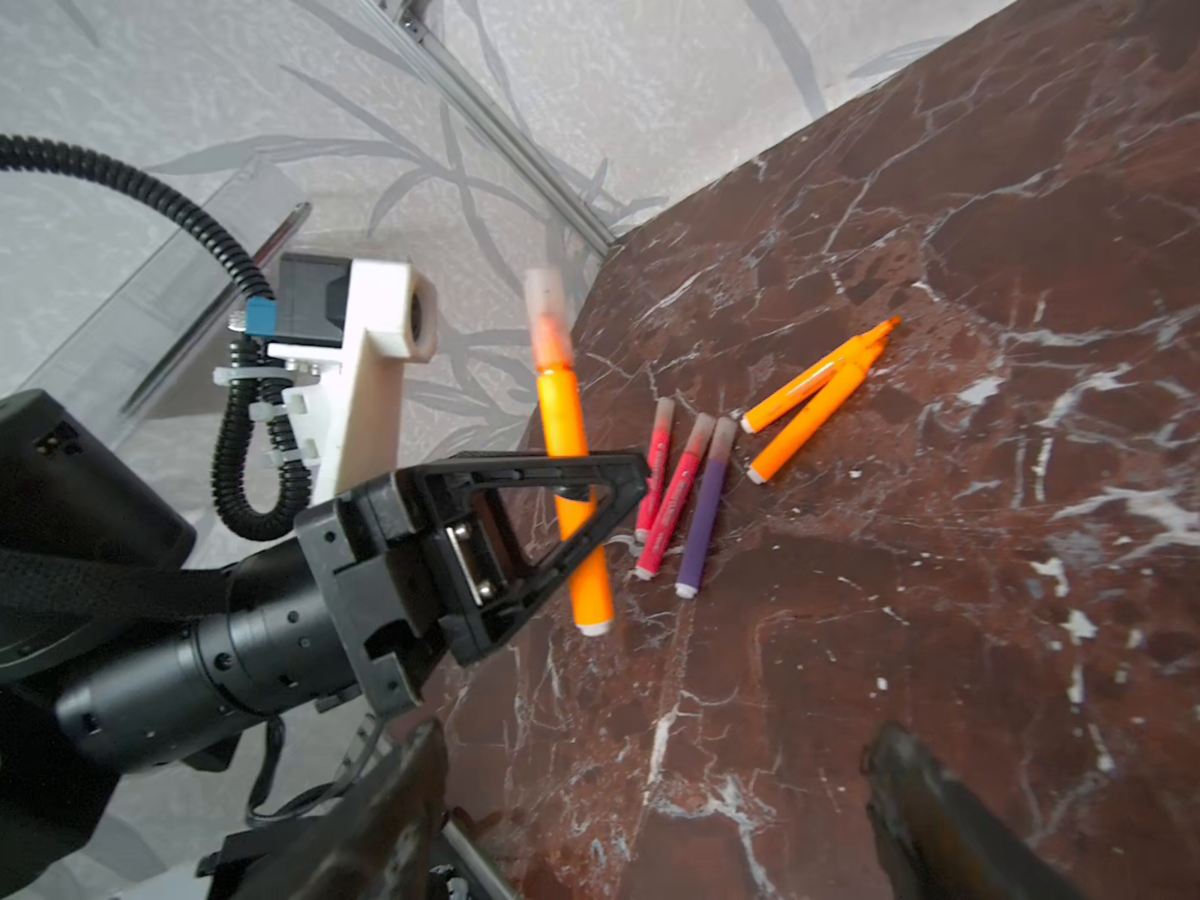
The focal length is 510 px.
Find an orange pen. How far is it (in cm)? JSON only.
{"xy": [786, 398], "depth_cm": 36.4}
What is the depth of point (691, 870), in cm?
26.3
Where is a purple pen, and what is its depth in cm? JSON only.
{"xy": [701, 529], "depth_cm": 36.0}
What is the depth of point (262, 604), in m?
0.172
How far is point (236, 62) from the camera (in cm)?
55.5
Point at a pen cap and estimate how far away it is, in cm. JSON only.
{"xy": [721, 445], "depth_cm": 38.8}
